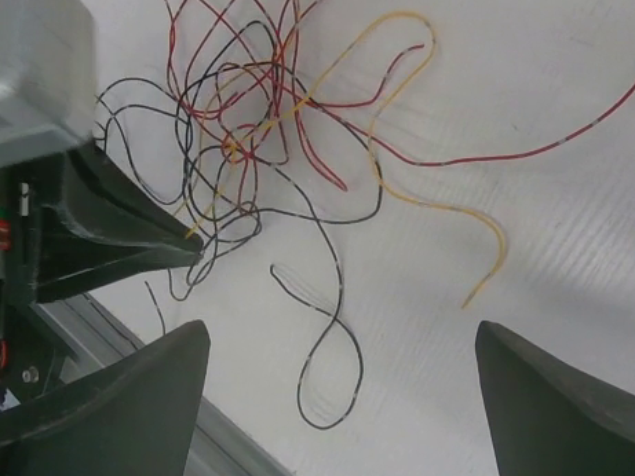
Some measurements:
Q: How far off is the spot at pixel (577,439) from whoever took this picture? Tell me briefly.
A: The scene depth at the spot at pixel (577,439) is 82mm.
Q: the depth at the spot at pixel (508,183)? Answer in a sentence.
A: As far as I can tell, the spot at pixel (508,183) is 248mm from the camera.
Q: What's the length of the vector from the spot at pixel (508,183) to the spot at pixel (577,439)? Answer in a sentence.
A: The distance of the spot at pixel (508,183) from the spot at pixel (577,439) is about 182mm.
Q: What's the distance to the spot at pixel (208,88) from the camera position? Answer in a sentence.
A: From where the picture was taken, the spot at pixel (208,88) is about 350mm away.
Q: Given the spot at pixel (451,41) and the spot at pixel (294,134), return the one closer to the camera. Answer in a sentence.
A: Weighing the spot at pixel (451,41) against the spot at pixel (294,134) for camera distance, the nearer is the spot at pixel (451,41).
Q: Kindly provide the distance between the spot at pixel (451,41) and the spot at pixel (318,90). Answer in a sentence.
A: As the crow flies, the spot at pixel (451,41) to the spot at pixel (318,90) is 77mm.
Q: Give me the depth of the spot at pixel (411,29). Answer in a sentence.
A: The range from the camera to the spot at pixel (411,29) is 278mm.
